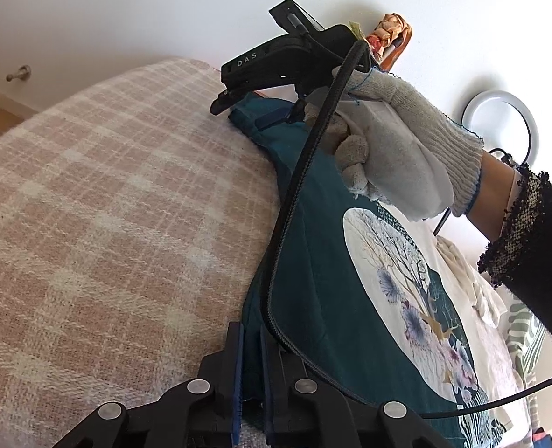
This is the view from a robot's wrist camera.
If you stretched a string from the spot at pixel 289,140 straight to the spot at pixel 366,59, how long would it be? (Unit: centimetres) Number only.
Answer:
17.3
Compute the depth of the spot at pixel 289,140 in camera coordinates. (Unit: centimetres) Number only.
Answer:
34.1
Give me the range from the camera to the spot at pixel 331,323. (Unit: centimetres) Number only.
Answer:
15.5
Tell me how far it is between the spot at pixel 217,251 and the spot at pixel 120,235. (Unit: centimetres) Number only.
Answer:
5.2
